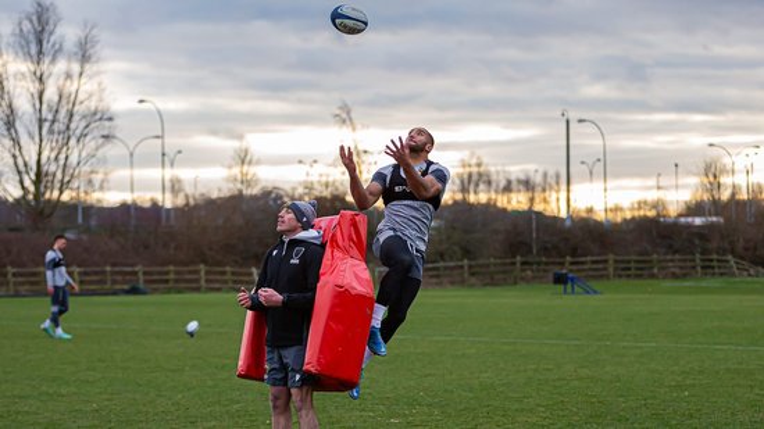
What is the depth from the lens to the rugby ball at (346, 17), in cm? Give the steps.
Edge pixels: (329, 19), (368, 19)
Actual size across the view ~ 33.0 cm
Apparent size = 368 - 329 = 39 px
Focal length ~ 1190 px
Distance from the camera = focal length * actual size / apparent size = 1190 * 33.0 / 39 = 1006.9 cm
